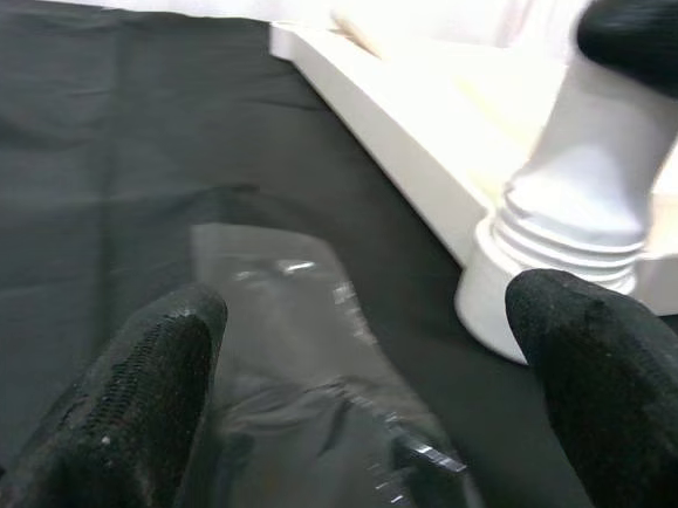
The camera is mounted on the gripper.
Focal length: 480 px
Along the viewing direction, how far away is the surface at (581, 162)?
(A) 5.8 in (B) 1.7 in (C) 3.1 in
(A) 5.8 in

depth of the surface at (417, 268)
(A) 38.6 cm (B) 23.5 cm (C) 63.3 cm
(B) 23.5 cm

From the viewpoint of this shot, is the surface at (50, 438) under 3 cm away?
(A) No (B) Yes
(A) No

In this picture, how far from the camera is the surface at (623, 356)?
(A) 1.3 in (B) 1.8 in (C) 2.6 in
(C) 2.6 in

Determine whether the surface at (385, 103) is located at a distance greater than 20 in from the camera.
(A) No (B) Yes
(A) No

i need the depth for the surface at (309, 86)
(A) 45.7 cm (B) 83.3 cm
(A) 45.7 cm

